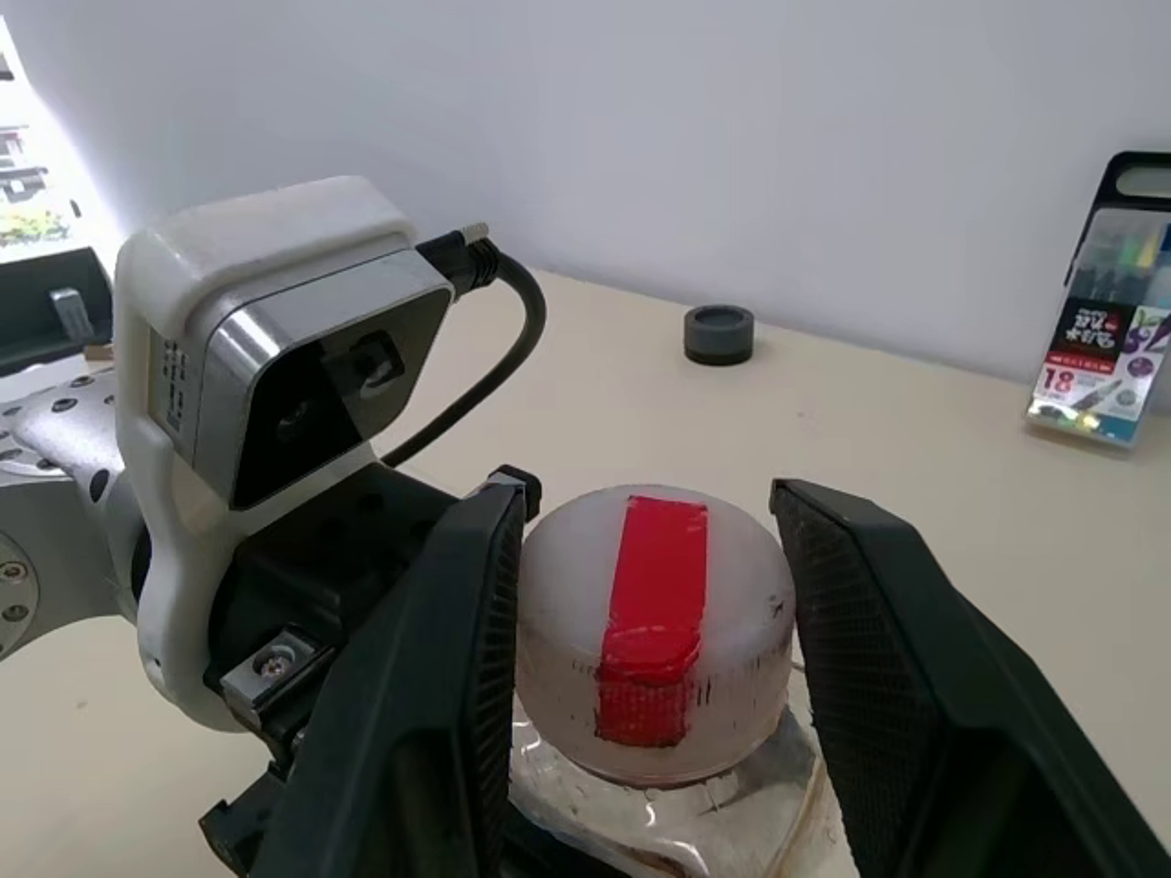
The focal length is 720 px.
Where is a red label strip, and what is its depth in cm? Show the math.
Location: (661, 575)
Edges: (638, 744), (670, 501)
Apparent span = sqrt((670 - 638)**2 + (744 - 501)**2) = 245 px
Real span ~ 3.1 cm
Distance = focal length * real span / apparent span = 720 * 3.1 / 245 = 9.1 cm
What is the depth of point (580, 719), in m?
0.086
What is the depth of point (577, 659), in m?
0.082
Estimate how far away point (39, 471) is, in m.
0.175
